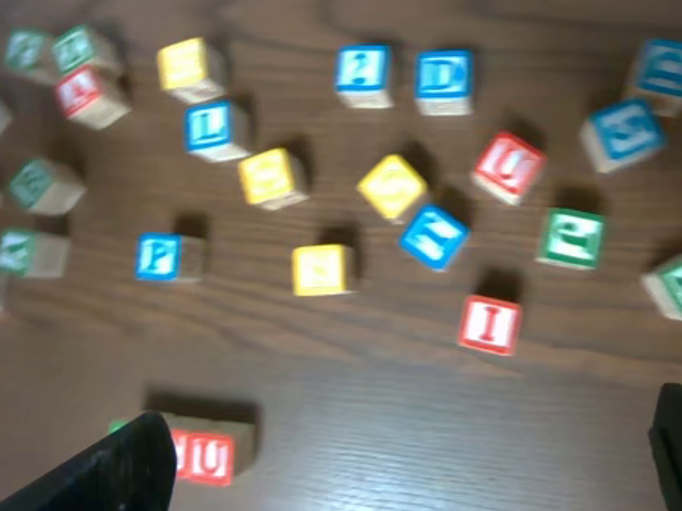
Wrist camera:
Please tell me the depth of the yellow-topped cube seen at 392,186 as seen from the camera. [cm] 30.2cm
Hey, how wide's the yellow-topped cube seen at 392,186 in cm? 3.4cm
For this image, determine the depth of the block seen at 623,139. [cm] 27.7cm
